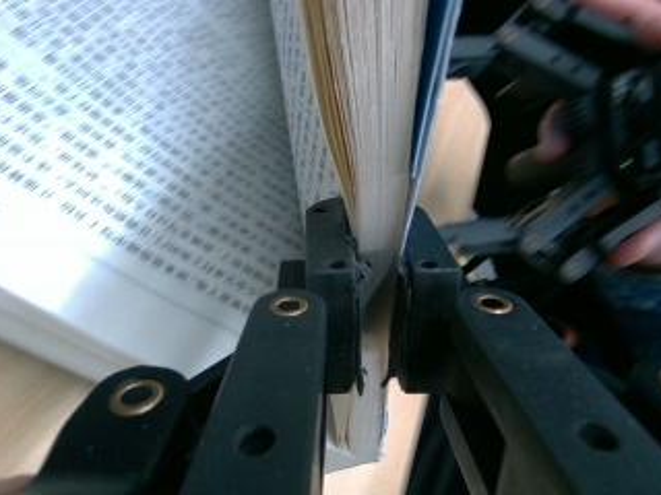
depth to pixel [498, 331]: 7.1 cm
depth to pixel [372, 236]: 9.5 cm
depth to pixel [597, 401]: 5.6 cm
